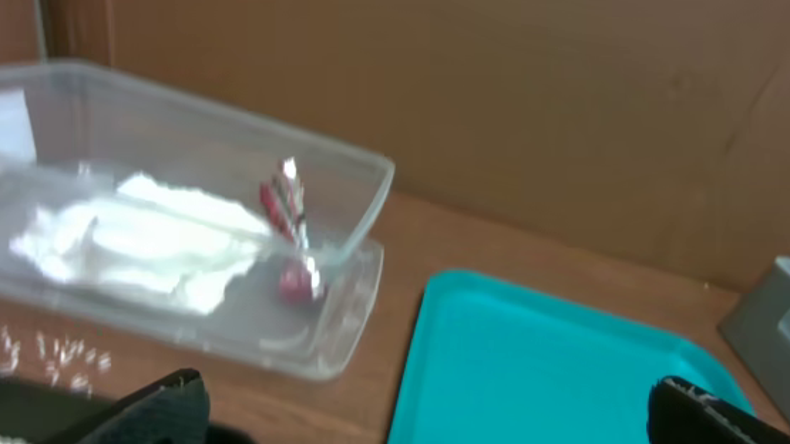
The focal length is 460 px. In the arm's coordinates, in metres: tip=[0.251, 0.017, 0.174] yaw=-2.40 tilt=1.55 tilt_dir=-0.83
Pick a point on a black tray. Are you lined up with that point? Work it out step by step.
Black tray: pixel (23, 410)
Going straight down, the gripper lands: below the image
Gap right in the image ≈ -0.160 m
Gap up in the image ≈ 0.088 m
Image right, in the arm's axes = (cos(yaw), sin(yaw)) = (cos(-2.40), sin(-2.40)) = (-0.737, -0.675)
Image up, in the arm's axes = (-sin(yaw), cos(yaw)) = (0.675, -0.737)
Move = gap right · image right + gap up · image up = -0.160 · (-0.737, -0.675) + 0.088 · (0.675, -0.737) = (0.177, 0.043) m
Goal = tip + move = (0.251, 0.017) + (0.177, 0.043) = (0.428, 0.060) m
Distance to move = √(0.177² + 0.043²) = 0.182 m
Lined up (within 0.02 m)? 0.182 ≥ 0.02, so no
